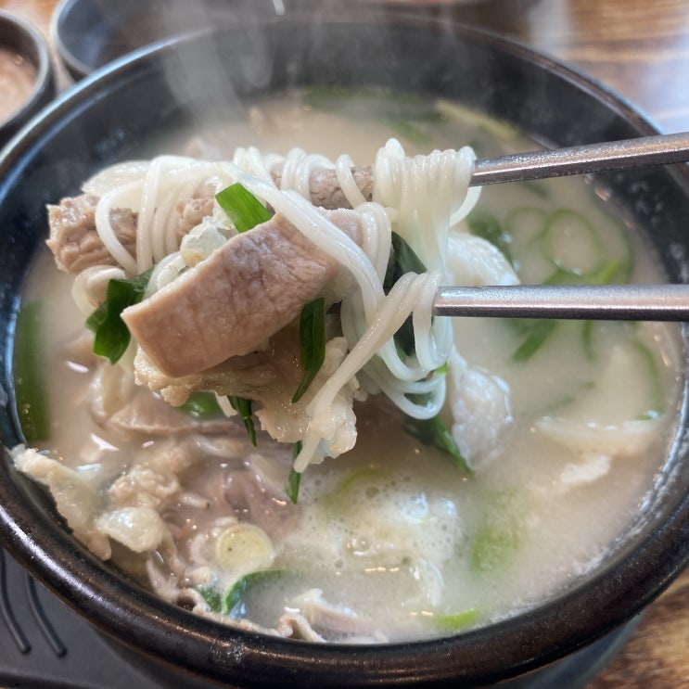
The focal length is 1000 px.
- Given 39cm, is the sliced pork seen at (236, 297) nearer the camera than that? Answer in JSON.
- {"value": true}
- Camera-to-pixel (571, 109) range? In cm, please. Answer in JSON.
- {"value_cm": 29.1}
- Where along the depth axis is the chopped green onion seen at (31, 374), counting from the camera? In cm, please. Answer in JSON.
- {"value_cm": 25.8}
